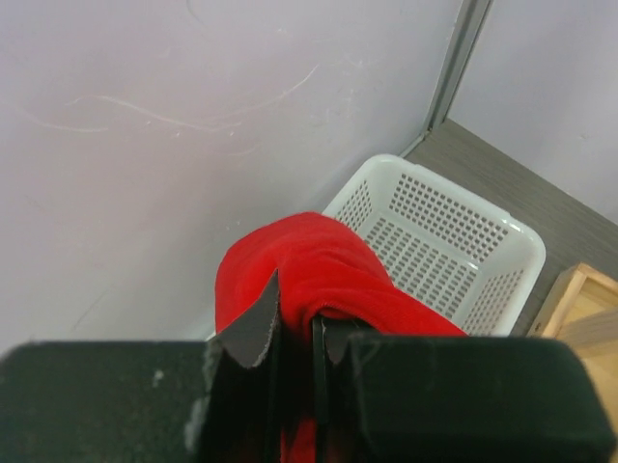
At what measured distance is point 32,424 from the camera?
30 millimetres

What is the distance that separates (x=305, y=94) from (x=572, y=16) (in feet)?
1.131

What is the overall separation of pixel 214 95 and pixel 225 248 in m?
0.208

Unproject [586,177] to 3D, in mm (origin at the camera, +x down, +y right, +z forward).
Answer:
(-86, 427, 578)

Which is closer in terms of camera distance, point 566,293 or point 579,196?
point 566,293

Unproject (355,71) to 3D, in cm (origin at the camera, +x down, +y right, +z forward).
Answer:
(-17.7, 5.0, 41.3)

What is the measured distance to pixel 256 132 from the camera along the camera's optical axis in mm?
357

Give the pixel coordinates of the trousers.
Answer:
[309,260]

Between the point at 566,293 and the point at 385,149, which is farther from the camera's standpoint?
the point at 385,149

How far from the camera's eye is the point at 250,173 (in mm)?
393

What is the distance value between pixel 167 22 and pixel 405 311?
0.734 feet

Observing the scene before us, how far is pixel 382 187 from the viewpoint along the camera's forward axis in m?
0.576

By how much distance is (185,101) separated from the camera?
27.3 centimetres

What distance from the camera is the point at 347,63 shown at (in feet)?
1.279

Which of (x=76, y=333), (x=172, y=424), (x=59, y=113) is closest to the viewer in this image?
(x=172, y=424)

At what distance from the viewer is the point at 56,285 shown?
0.296 m

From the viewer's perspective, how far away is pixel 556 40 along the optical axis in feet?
1.552

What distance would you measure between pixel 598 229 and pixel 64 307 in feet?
2.383
